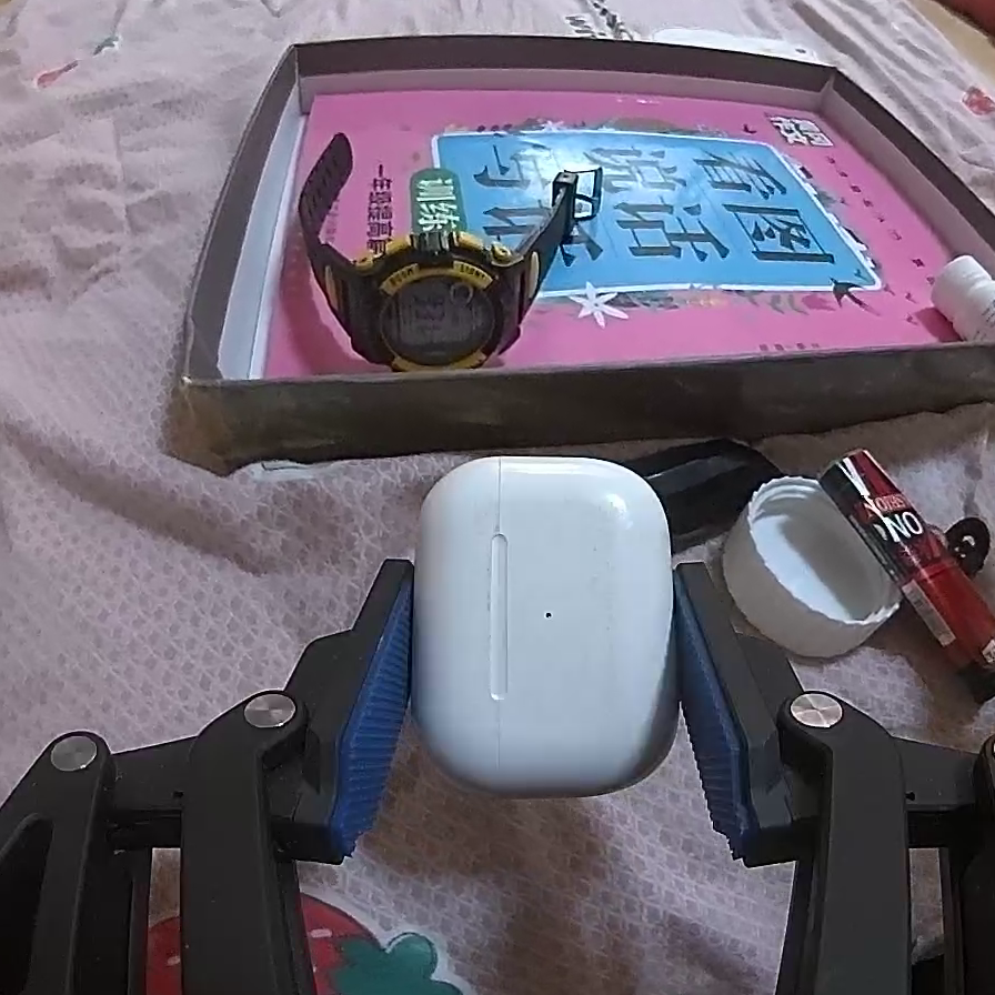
(1) camera to the white case distance pls
Answer in centimetres.
Solution: 9.8 centimeters.
(2) For this image, determine the depth of the small white bottle. Answer in centimetres.
Solution: 21.4 centimeters.
(3) what is distance of the yellow-and-black watch to the camera
Answer in centimetres.
Solution: 17.2 centimeters.
(4) Depth reading at the red lighter? Answer in centimetres.
Solution: 15.3 centimeters.
